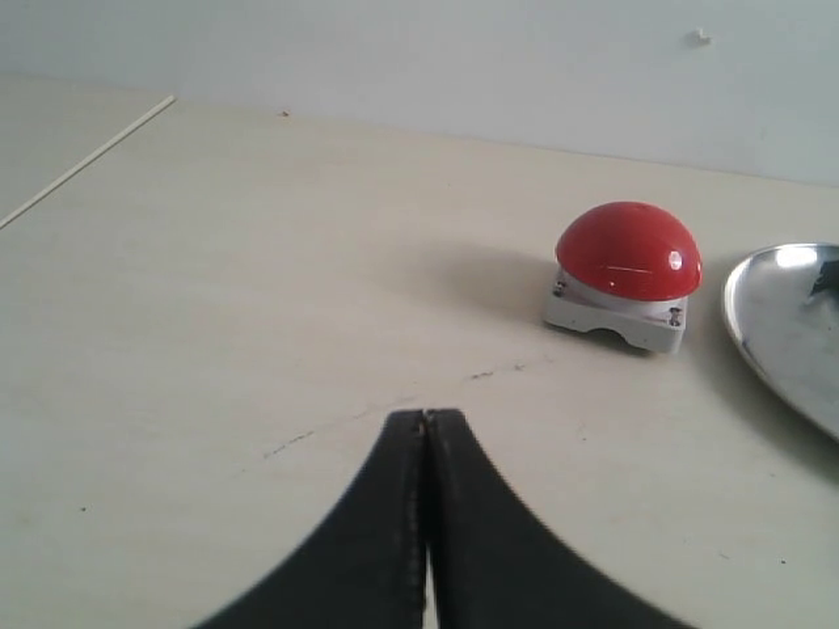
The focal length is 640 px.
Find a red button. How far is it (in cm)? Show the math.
Location: (628, 253)
Opposite edges: (555, 252), (695, 290)
Size in pixels = sqrt((695 - 555)**2 + (290 - 252)**2) = 145 px
Actual size ~ 8.8 cm
Depth = focal length * actual size / size in pixels = 640 * 8.8 / 145 = 38.8 cm
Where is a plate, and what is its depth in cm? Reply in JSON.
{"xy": [780, 329], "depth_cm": 44.2}
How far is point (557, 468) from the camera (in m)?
0.334
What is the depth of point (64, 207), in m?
0.508
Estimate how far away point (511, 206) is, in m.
0.567
